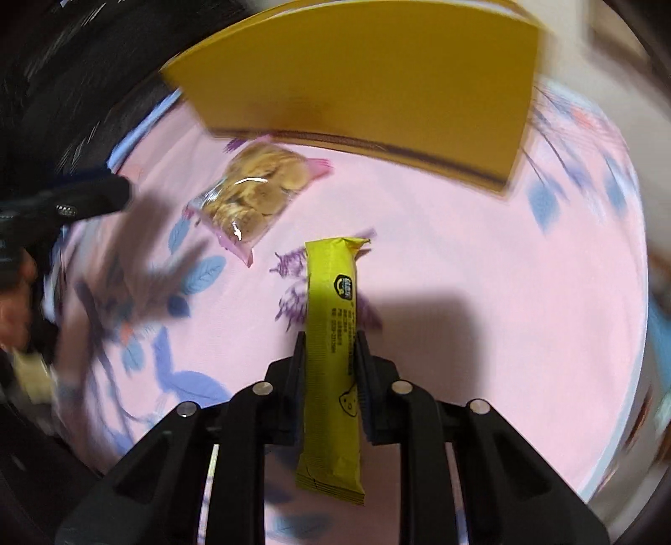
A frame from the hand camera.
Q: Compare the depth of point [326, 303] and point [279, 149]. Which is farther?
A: Point [279, 149].
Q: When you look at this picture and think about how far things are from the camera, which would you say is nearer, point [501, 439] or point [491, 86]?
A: Point [501, 439].
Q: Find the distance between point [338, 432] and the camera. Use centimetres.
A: ~9.2 cm.
